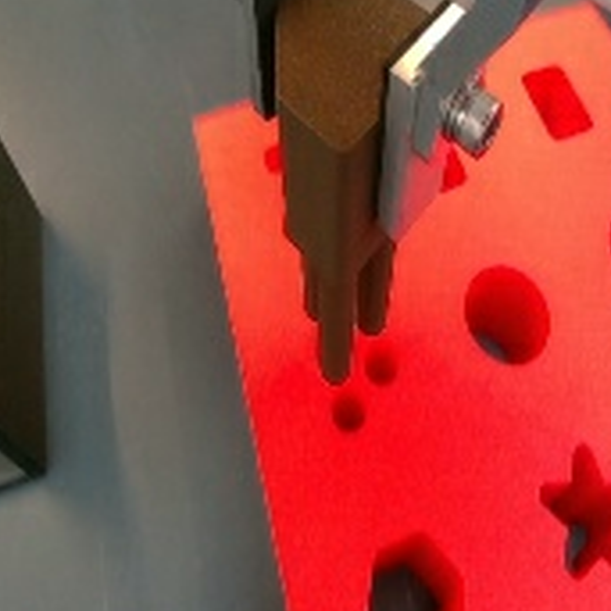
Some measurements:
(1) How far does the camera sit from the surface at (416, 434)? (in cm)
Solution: About 22 cm.
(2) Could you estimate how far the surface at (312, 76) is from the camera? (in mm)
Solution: About 124 mm.
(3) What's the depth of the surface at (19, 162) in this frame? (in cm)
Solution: About 33 cm.
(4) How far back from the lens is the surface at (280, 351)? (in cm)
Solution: About 23 cm.
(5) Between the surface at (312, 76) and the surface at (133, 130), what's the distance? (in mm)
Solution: About 243 mm.
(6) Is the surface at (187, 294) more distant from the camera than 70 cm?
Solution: No.
